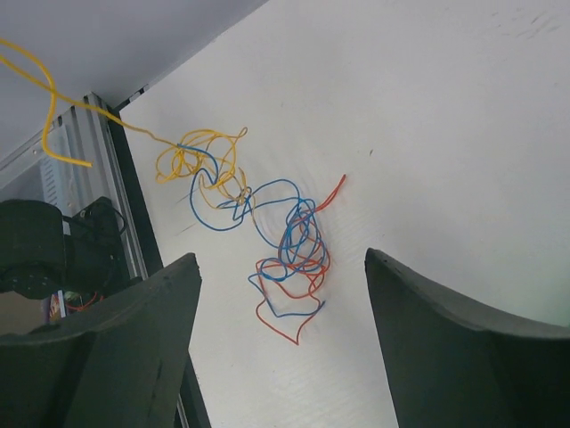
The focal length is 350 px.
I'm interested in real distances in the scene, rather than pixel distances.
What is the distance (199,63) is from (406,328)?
0.50 metres

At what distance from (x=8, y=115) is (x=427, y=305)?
2.252 feet

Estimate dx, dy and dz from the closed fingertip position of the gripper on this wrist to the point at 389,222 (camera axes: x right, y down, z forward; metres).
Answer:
(0.100, -0.014, 0.182)

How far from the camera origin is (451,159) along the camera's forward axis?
12.89 inches

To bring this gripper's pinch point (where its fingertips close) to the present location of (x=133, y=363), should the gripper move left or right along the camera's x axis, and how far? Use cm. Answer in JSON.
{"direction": "left", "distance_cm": 3.6}

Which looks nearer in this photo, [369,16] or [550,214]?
[550,214]

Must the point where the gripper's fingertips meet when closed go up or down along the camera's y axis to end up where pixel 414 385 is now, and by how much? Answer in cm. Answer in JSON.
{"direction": "down", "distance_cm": 2.9}

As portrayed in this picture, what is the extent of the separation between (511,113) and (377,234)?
0.546 ft

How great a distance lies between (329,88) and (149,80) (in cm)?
35.6

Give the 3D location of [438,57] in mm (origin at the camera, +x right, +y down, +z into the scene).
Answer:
(161, -170, 363)

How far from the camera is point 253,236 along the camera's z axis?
0.38 metres

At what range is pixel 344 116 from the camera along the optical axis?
384 millimetres

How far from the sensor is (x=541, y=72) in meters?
0.32

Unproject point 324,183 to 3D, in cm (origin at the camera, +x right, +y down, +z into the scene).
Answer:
(4.1, -3.8, 36.8)

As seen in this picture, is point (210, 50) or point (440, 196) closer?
point (440, 196)

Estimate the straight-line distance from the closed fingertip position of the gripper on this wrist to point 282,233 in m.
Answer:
0.22

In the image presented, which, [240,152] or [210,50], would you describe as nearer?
[240,152]

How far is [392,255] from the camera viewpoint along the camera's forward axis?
322 millimetres

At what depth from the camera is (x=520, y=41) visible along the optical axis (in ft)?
1.11

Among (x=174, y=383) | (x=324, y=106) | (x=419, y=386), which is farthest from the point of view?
(x=324, y=106)

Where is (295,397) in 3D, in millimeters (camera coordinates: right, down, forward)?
(8, 163, 316)

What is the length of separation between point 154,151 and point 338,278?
0.31 meters

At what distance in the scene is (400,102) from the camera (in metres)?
0.36

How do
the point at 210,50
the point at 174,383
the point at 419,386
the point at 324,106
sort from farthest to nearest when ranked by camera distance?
the point at 210,50
the point at 324,106
the point at 174,383
the point at 419,386

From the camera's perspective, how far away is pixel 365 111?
376mm

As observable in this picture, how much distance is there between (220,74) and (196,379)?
0.38 m

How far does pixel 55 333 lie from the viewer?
0.229 feet
